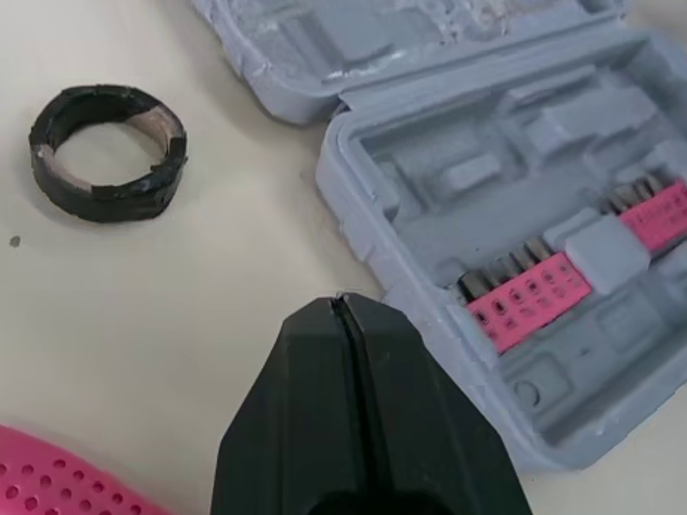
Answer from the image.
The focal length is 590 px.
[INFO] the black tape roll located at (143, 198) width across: 43mm
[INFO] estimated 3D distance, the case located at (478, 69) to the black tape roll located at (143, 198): 135mm
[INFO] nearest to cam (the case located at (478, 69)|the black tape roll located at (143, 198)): The black tape roll
